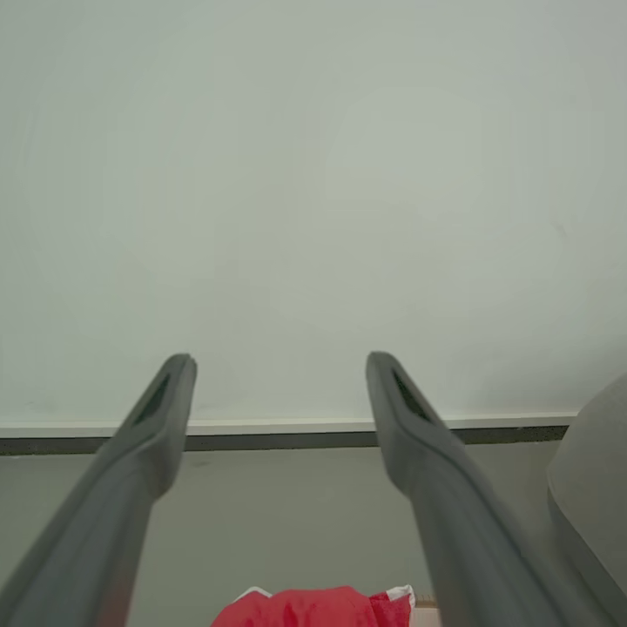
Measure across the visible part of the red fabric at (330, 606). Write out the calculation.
Actual size ≈ 18.4 cm
Edges: (225, 606), (414, 606)
Size in the image = 414 - 225 = 189 px
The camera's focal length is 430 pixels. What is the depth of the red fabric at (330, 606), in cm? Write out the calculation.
Distance from the camera = focal length × actual size / size in the image = 430 × 18.4 / 189 = 41.9 cm
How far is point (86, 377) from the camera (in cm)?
69.3
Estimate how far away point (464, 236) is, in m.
0.636
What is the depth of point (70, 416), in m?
0.728
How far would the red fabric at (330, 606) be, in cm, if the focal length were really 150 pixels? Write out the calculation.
Distance from the camera = focal length × actual size / size in the image = 150 × 18.4 / 189 = 14.6 cm
